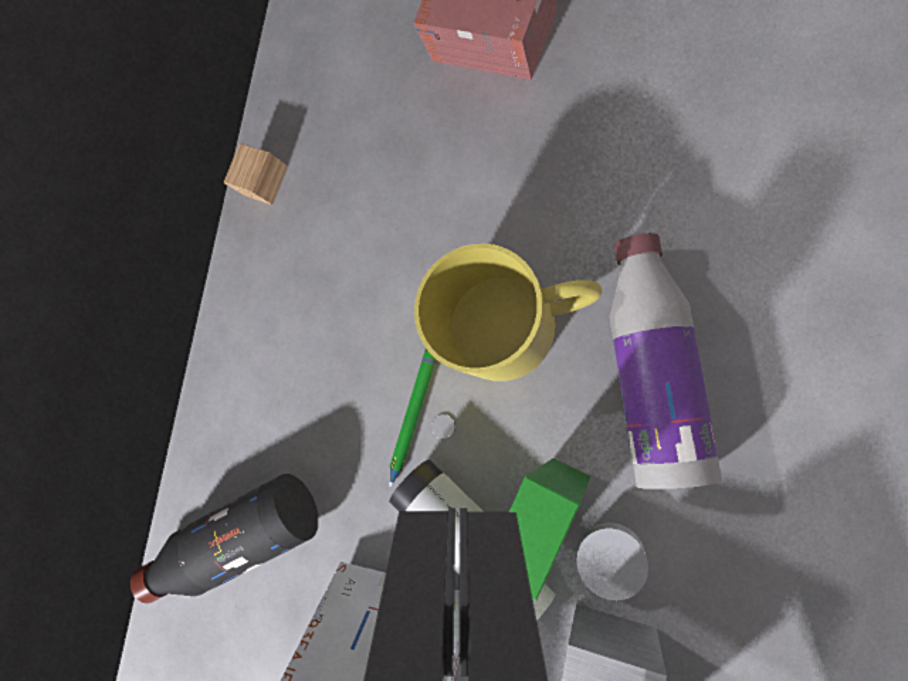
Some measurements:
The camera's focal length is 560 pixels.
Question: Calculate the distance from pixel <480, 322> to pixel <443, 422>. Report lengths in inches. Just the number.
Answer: 3.2

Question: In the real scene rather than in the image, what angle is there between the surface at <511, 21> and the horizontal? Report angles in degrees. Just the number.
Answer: 0

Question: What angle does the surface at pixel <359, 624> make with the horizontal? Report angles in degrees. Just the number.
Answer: 47

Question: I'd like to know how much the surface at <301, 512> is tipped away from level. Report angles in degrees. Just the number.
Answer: 90

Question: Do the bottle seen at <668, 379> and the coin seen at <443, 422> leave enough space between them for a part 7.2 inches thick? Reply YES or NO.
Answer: NO

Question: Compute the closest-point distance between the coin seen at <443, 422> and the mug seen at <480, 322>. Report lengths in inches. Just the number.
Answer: 1.5

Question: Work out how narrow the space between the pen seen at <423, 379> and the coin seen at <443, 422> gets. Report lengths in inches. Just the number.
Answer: 0.5

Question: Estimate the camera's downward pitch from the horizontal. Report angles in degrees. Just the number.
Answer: 72

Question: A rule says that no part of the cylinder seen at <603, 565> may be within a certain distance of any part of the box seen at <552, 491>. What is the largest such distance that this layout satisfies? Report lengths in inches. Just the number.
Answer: 0.5

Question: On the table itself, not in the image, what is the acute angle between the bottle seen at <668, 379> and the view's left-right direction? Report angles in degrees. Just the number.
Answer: 83

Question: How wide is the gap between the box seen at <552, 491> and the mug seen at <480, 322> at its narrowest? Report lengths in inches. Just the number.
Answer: 2.5

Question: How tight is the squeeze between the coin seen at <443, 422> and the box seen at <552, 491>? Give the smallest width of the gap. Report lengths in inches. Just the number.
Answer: 3.0

